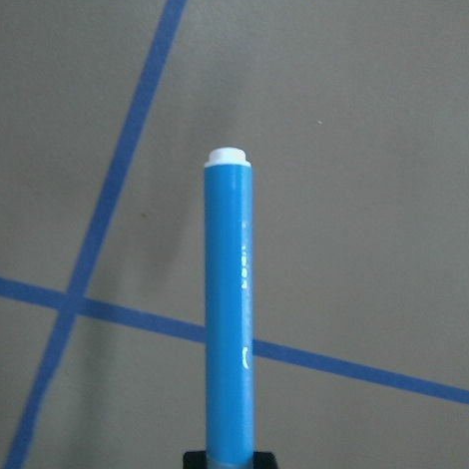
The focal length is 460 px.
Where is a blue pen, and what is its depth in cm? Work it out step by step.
Location: (227, 169)
Endpoints: (206, 308), (252, 308)
Size in pixels = 252 − 206 = 46 px
Physical size ≈ 1.5 cm
Distance from the camera = focal length × physical size / size in pixels = 460 × 1.5 / 46 = 15.0 cm
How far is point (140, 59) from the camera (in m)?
0.24
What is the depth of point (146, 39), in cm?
23.7
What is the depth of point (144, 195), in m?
0.25
